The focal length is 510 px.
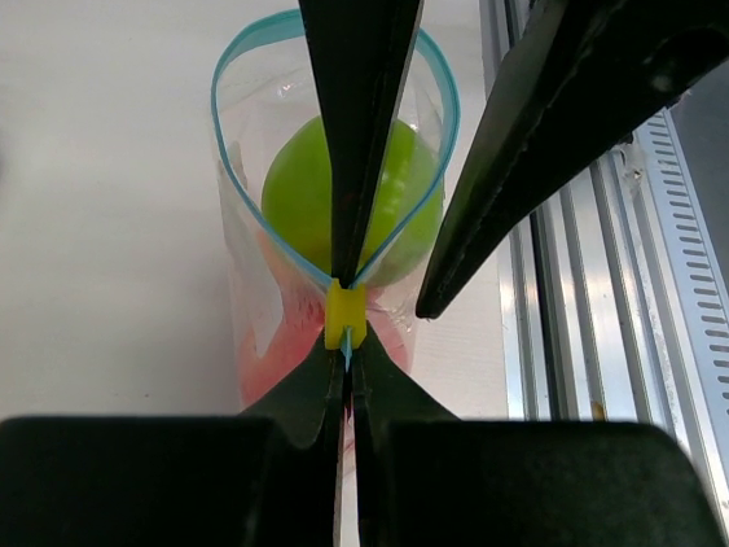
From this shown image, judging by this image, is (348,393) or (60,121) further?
(60,121)

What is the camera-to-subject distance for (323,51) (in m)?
0.08

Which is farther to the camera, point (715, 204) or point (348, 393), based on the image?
point (715, 204)

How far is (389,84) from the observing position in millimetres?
79

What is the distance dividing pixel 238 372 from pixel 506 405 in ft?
0.53

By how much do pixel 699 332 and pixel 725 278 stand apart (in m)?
0.06

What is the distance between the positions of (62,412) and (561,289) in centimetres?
32.2

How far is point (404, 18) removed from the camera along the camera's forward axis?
7.0 cm

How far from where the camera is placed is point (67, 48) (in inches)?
16.00

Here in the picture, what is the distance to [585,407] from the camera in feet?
1.04

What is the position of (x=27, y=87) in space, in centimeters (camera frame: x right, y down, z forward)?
(-26.1, -14.4, 38.2)

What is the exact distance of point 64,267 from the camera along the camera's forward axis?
0.32 m

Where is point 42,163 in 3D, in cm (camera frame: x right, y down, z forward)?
(-22.8, -7.8, 35.1)

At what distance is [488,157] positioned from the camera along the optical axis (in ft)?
0.30

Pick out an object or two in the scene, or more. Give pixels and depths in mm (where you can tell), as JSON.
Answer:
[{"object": "zipper", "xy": [216, 106]}, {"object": "green apple", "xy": [294, 191], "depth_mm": 207}, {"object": "zip-top bag", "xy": [247, 289]}]

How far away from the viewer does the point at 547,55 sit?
7.5 cm

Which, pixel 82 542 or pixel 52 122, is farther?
pixel 52 122

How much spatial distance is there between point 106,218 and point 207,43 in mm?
189
